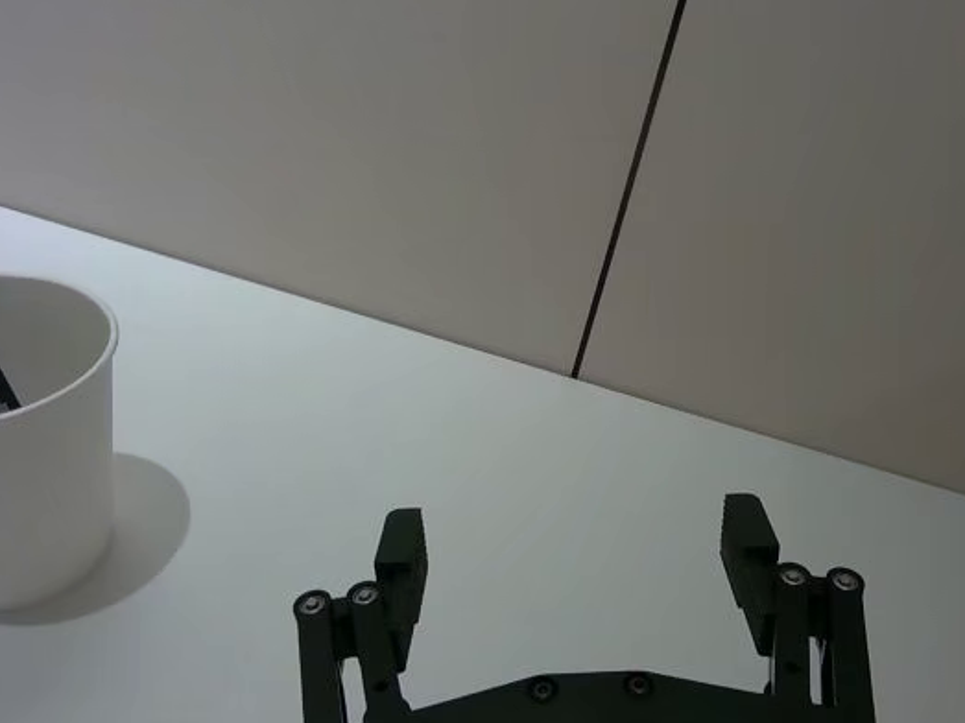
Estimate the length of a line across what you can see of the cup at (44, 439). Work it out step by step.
Real size ≈ 13.1 cm
Edges: (44, 281), (44, 600)
Size in the image = 600 − 281 = 319 px
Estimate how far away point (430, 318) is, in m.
0.492
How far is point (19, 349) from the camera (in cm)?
29.3
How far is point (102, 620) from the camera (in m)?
0.298
